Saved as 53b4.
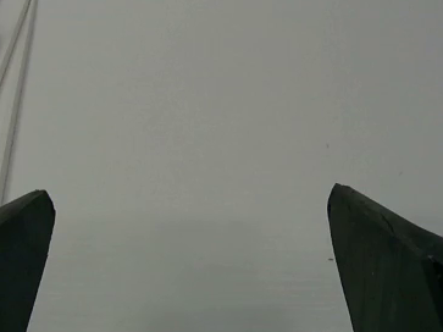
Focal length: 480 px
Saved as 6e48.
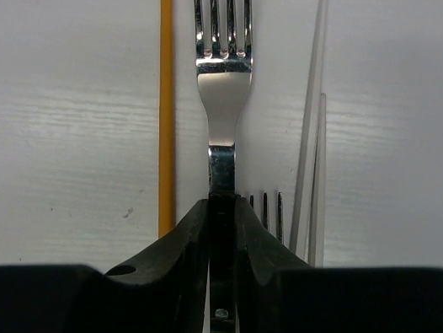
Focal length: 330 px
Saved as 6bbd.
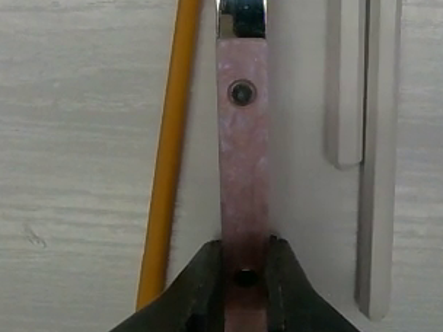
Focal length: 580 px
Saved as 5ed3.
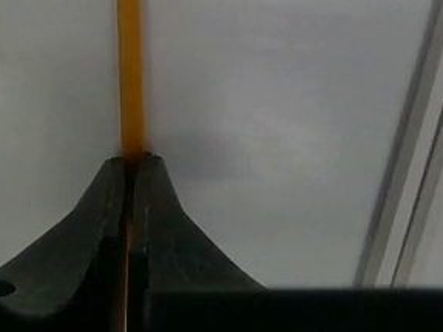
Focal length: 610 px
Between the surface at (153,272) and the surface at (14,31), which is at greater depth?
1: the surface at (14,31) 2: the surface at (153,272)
1
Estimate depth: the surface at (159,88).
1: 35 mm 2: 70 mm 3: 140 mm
3
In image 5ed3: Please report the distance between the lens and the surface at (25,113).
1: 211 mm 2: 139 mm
2
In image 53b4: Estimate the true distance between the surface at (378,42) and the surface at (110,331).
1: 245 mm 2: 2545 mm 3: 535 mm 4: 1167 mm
1
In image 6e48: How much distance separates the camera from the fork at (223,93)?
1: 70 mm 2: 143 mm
2
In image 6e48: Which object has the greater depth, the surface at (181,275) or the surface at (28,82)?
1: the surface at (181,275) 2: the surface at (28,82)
2
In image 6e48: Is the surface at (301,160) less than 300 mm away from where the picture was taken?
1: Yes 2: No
1
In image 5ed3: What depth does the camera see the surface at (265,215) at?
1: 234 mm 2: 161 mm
2
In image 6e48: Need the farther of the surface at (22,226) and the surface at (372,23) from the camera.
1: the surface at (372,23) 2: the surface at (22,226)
2
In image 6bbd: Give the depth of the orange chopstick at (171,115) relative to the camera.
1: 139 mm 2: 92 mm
1
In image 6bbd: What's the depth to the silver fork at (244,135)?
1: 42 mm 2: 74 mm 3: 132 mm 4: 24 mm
3
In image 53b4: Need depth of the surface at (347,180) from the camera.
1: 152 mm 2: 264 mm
2
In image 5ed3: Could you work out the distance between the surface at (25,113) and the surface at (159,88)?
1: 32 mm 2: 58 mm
1
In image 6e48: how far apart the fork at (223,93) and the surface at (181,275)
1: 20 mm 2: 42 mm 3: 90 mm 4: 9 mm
3
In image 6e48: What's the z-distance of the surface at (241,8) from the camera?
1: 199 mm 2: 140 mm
2
